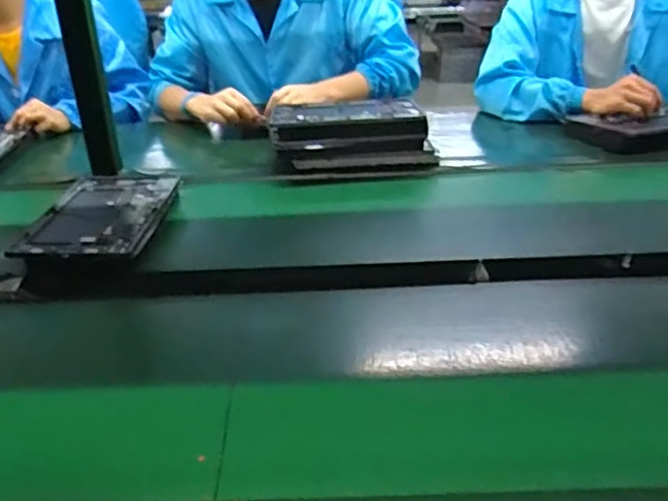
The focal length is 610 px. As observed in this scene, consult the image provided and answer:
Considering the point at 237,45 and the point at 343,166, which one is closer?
the point at 343,166

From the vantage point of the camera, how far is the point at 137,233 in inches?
31.05

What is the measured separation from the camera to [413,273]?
2.447 ft

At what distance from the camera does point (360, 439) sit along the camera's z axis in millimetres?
507

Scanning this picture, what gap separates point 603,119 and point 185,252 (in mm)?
812

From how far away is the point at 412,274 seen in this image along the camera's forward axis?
29.35 inches

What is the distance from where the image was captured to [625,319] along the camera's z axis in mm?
658

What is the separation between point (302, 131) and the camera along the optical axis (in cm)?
97.6

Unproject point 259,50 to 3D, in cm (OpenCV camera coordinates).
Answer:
(-16.1, -43.3, 130.9)

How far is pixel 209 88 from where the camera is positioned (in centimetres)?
136.4

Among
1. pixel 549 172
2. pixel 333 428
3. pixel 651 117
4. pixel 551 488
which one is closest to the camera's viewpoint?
pixel 551 488

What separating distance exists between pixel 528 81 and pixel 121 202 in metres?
0.85

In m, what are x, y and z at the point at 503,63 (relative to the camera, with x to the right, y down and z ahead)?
(0.359, -0.398, 1.310)

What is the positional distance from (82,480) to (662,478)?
1.446ft

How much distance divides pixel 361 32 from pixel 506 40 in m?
0.32

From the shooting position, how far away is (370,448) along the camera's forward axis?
1.641ft

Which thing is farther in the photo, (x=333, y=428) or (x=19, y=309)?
(x=19, y=309)

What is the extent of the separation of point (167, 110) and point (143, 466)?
3.280 feet

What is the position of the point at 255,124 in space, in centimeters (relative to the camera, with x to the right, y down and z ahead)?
(-15.8, -25.3, 121.5)

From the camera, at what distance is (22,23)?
1.25 m

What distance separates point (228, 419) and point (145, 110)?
40.77 inches

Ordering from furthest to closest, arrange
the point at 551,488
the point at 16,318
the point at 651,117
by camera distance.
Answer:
the point at 651,117
the point at 16,318
the point at 551,488
